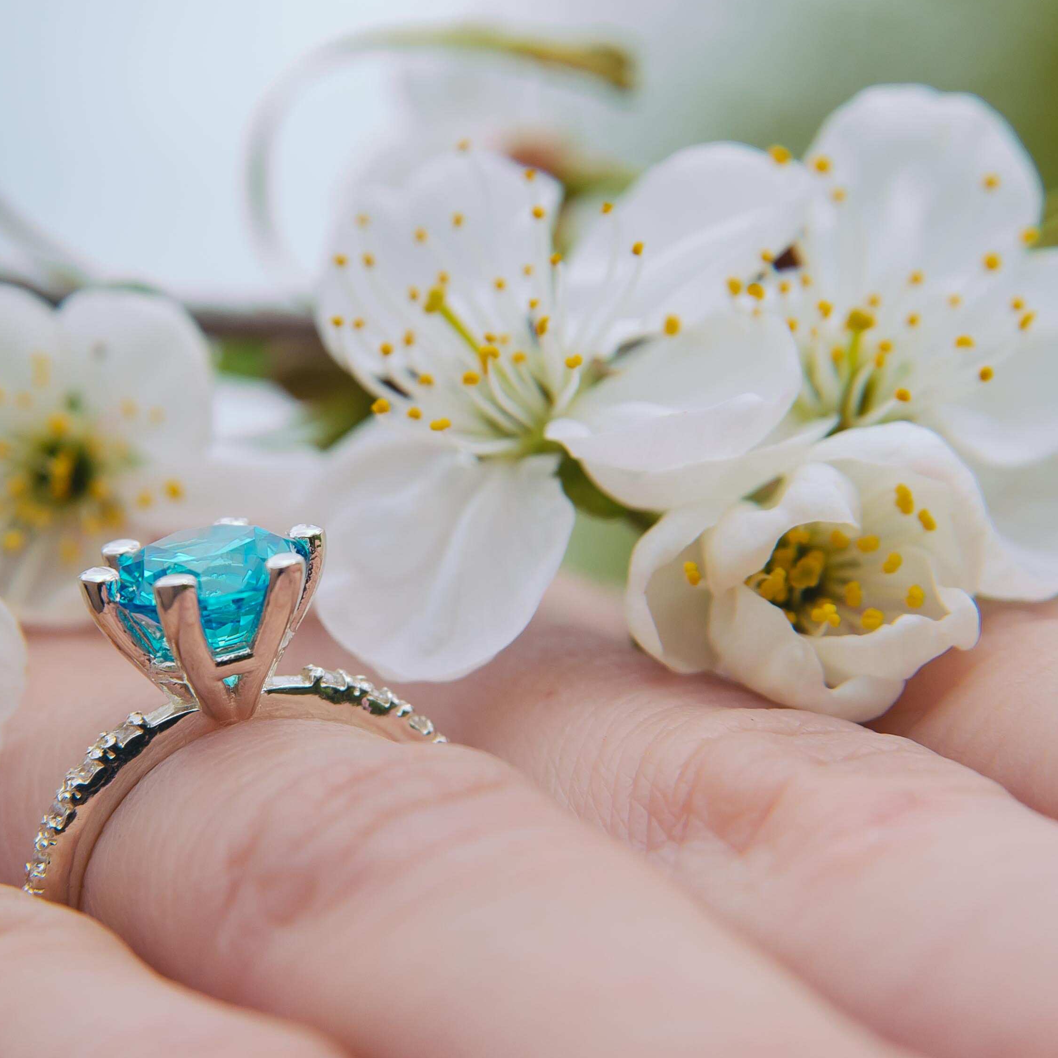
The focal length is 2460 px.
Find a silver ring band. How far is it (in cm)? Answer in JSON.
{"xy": [184, 730], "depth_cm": 9.4}
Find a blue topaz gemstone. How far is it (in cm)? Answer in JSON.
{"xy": [215, 582], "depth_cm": 8.9}
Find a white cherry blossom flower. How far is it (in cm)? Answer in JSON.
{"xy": [935, 332], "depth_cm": 10.1}
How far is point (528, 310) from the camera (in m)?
0.102
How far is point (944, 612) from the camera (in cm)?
9.6
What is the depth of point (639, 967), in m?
0.077
